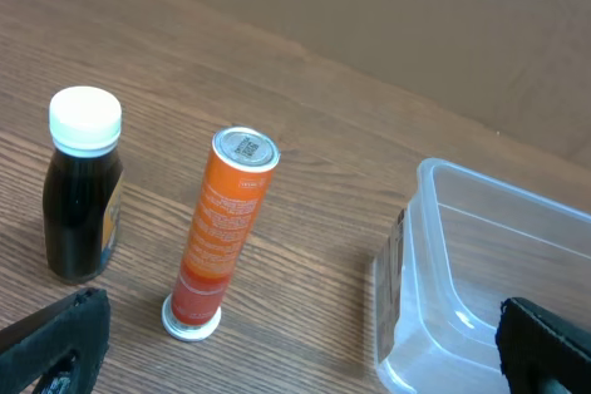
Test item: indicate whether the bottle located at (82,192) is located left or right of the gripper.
The answer is left.
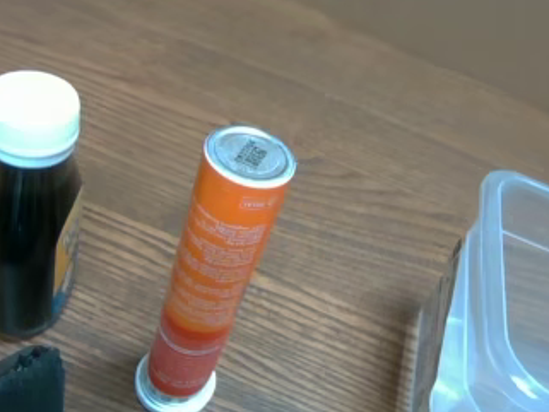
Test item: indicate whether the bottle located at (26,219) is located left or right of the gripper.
The answer is left.
